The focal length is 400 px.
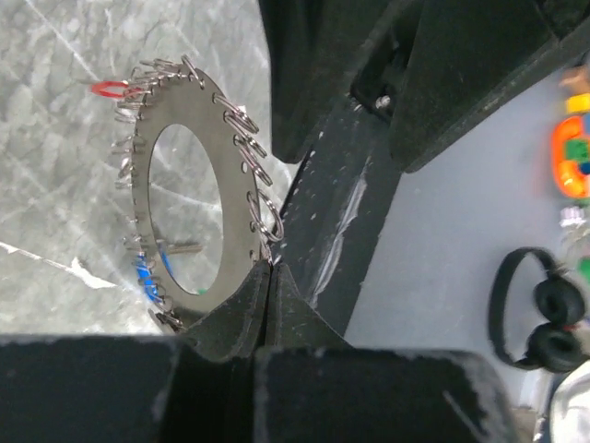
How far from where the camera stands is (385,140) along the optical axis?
1.400ft

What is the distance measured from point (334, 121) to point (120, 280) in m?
0.242

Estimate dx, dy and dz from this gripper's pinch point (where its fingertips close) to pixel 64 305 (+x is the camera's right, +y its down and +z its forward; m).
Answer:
(-0.152, 0.039, 0.122)

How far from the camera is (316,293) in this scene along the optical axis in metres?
0.381

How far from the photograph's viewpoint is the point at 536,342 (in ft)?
1.876

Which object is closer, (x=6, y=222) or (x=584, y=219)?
(x=6, y=222)

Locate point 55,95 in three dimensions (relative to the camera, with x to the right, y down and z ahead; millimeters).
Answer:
(-162, -85, 266)

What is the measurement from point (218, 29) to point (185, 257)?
18.8 cm

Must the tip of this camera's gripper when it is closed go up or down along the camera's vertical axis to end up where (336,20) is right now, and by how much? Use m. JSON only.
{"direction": "up", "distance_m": 0.058}

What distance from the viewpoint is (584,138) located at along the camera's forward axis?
612mm

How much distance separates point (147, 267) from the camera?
0.287 meters

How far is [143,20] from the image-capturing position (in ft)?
0.970

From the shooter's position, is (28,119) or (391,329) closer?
(28,119)

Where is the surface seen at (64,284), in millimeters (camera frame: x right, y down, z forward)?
(-159, 44, 271)

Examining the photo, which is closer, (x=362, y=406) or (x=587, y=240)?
(x=362, y=406)

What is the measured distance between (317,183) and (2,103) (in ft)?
0.824

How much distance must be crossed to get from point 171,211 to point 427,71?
23.7 cm

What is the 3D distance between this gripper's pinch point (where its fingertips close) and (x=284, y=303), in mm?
49

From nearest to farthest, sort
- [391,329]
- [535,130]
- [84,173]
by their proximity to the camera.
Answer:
[84,173], [391,329], [535,130]

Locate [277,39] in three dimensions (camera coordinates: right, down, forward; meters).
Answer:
(-0.004, -0.048, 0.105)

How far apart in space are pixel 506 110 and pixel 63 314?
1.909 ft

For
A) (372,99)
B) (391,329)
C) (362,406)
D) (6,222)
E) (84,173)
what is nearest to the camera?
(362,406)

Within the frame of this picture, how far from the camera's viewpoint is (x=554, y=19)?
3.38 inches

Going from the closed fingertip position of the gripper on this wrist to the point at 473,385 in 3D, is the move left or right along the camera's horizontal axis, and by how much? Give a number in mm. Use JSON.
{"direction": "right", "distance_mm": 22}

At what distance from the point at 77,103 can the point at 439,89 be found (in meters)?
0.252

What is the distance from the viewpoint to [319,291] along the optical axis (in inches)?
15.05

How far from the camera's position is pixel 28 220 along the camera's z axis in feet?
0.848
